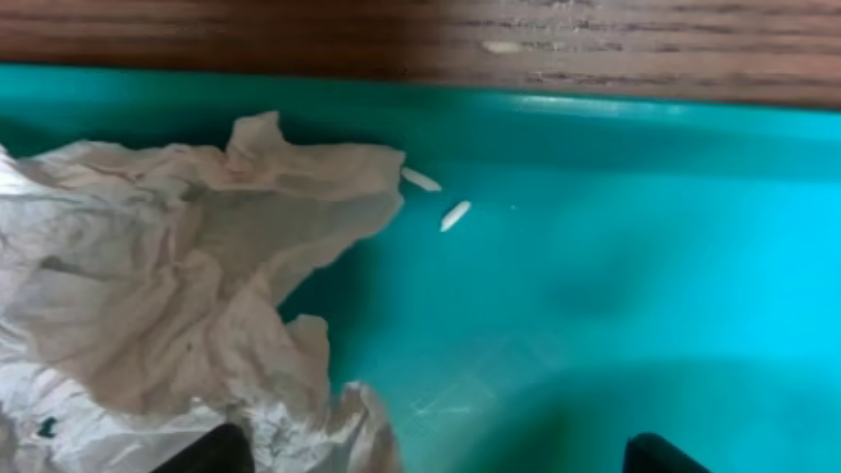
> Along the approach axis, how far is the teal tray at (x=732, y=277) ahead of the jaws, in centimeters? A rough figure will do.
It's 3 centimeters.
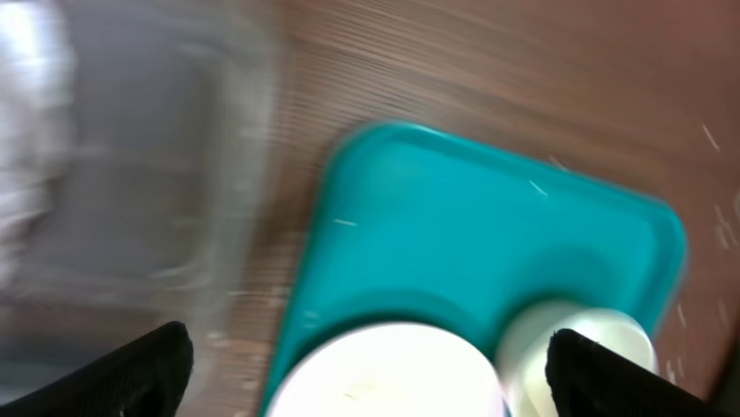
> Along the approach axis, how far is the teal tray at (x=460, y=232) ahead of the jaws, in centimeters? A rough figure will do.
It's 18 centimeters.
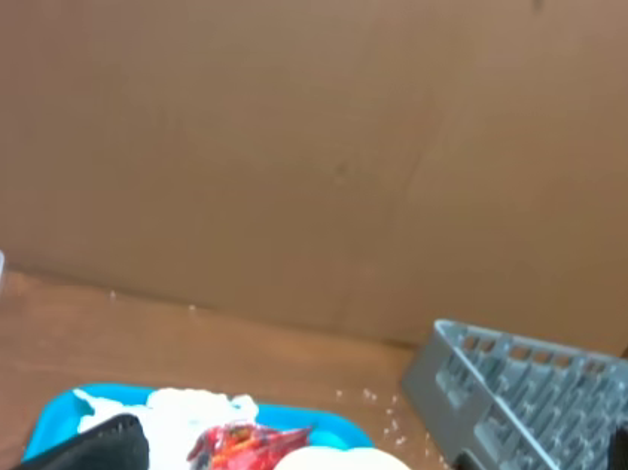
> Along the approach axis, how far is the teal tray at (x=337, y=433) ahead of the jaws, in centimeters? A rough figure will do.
It's 32 centimeters.
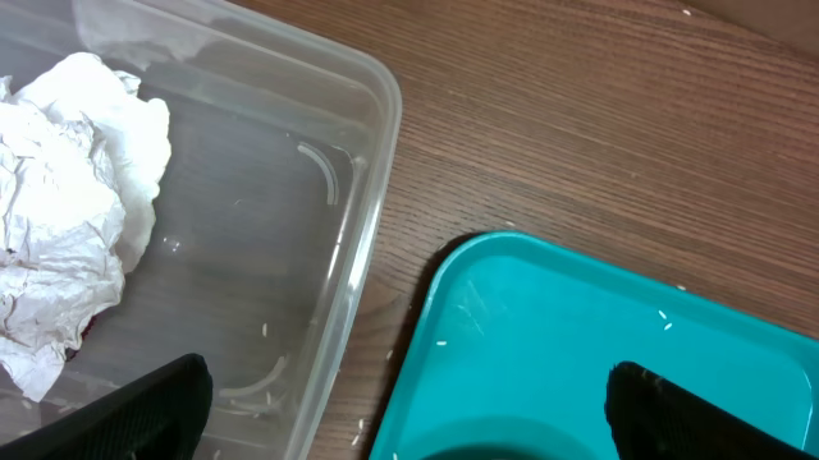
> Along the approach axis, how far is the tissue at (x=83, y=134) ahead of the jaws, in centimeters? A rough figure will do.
It's 11 centimeters.
